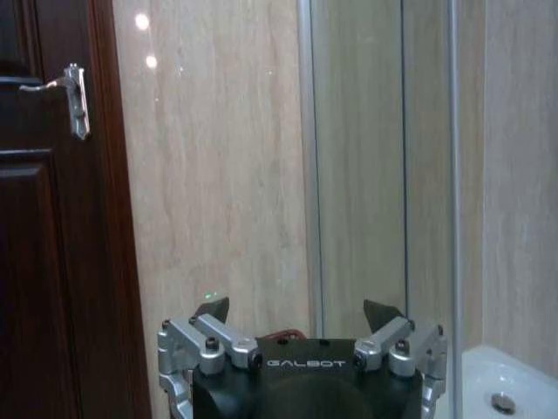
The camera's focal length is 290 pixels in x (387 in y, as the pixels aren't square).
Are the camera and point (505,224) less than 54 centimeters apart? Return JSON. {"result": false}
For my depth test, please say which of point (499,330) and point (51,351) is the farther object. Return JSON. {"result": "point (499,330)"}
Looking at this photo, is point (385,27) or point (306,47) farther from where the picture was taken? Return JSON. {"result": "point (306,47)"}
how far apart point (360,179) and point (505,224)
Give it in centimeters. Return JSON. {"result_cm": 84.4}
I'd like to know how much farther point (508,109) is than point (360,179) from where the camera is. Give it in centimeters. Return JSON. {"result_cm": 41.2}
Distance from point (306,47) to point (499,330)? Give it in centimeters. Return JSON. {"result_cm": 117.3}
How far from point (385,27) is point (508,109)? Give it in centimeters. Return JSON. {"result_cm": 86.9}
